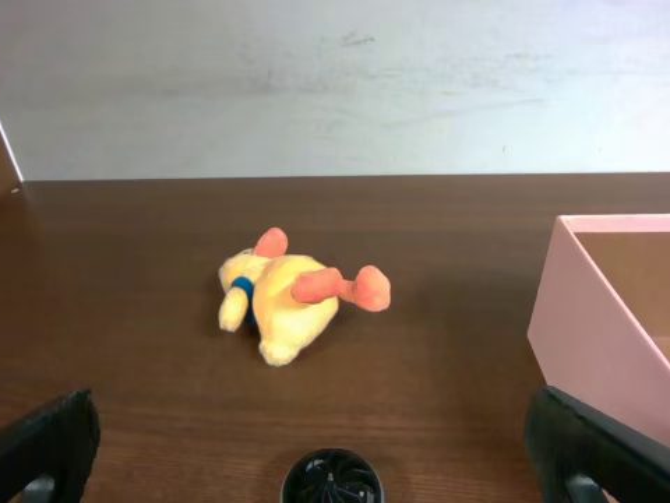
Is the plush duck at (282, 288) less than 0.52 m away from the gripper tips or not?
Yes

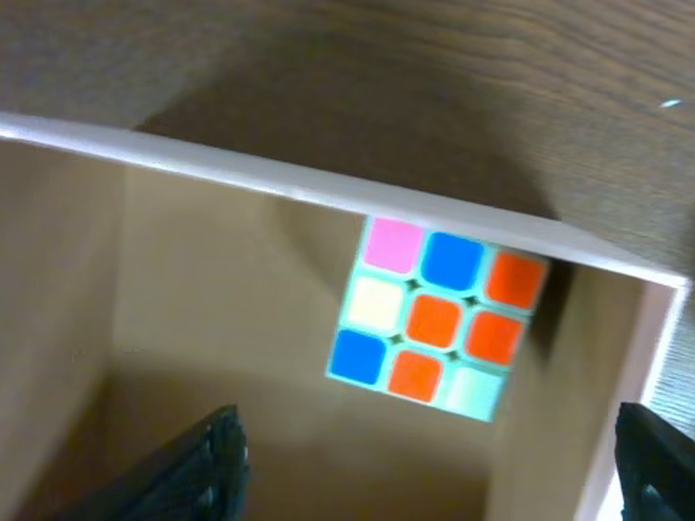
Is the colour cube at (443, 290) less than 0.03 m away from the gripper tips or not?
No

